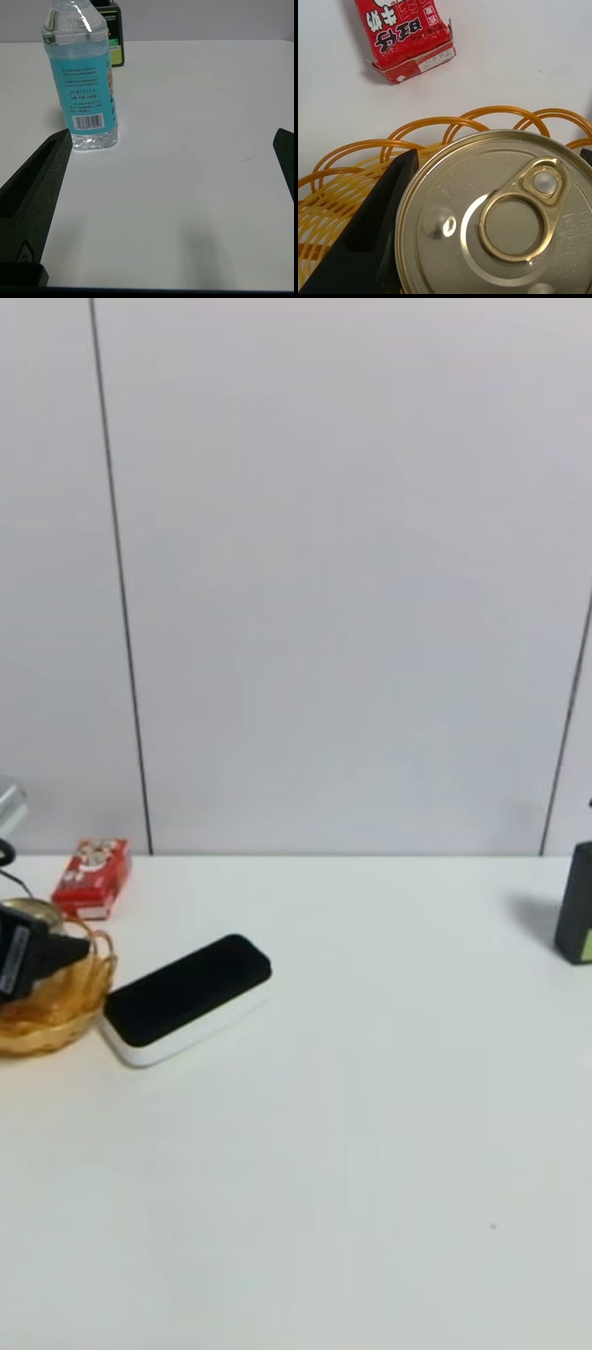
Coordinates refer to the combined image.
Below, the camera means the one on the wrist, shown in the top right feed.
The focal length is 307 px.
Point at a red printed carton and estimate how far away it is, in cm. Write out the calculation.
Position in the image: (404, 35)
Opposite edges: (368, 41), (442, 21)
Size in the image = √((442 - 368)² + (41 - 21)²) = 77 px
Physical size ≈ 4.9 cm
Distance = focal length × physical size / size in the image = 307 × 4.9 / 77 = 19.5 cm
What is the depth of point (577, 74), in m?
0.215
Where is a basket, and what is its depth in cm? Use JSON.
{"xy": [312, 204], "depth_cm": 15.4}
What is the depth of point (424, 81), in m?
0.217
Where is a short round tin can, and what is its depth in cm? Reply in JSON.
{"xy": [508, 227], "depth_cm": 8.5}
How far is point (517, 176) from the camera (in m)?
0.090
